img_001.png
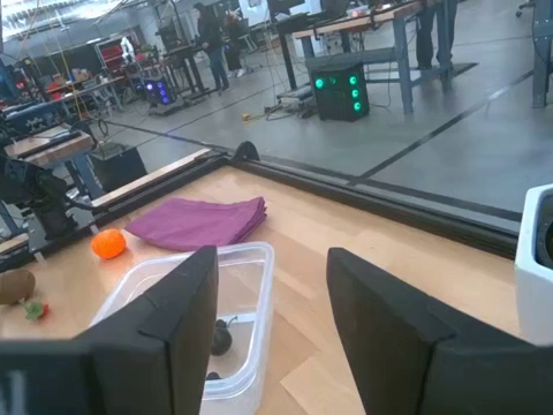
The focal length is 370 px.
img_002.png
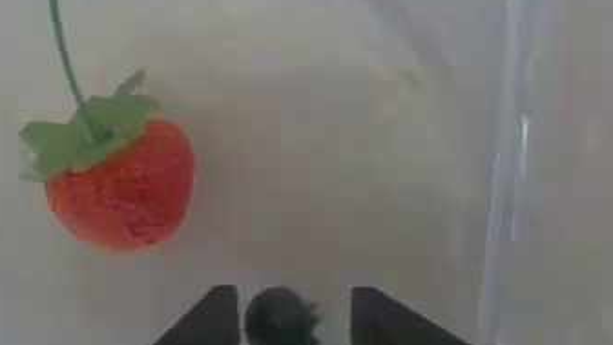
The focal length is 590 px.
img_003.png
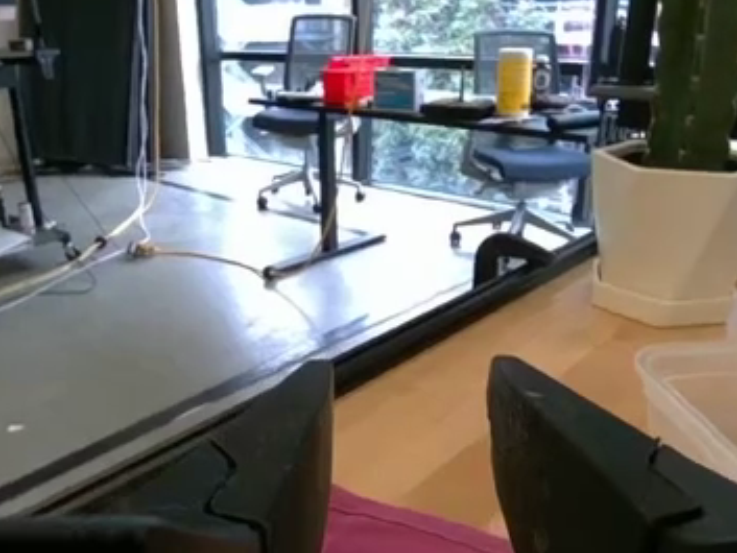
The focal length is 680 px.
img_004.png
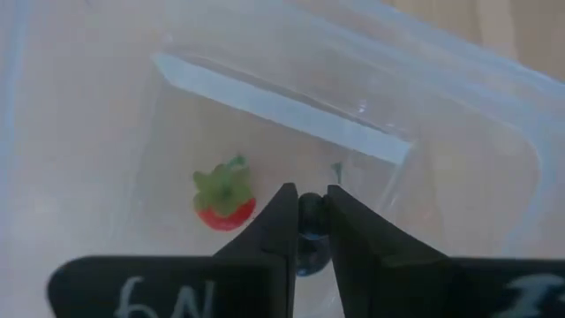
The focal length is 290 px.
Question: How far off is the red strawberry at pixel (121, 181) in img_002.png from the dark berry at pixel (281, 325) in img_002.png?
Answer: 4 cm

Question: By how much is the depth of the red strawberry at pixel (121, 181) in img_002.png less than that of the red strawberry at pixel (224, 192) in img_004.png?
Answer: 3 cm

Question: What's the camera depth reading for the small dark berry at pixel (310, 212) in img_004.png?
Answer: 10 cm

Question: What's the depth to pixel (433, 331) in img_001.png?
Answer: 6 cm

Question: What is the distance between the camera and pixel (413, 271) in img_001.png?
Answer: 41 cm

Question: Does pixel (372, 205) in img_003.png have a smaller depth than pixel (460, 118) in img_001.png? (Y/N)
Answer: N

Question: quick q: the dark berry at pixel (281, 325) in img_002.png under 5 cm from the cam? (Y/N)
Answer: N

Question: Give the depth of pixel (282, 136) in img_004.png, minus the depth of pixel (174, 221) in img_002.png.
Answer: 3 cm

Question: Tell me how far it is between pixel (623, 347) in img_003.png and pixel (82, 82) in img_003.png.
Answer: 385 cm

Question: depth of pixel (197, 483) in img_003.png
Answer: 7 cm

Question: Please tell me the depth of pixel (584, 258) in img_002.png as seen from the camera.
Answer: 12 cm

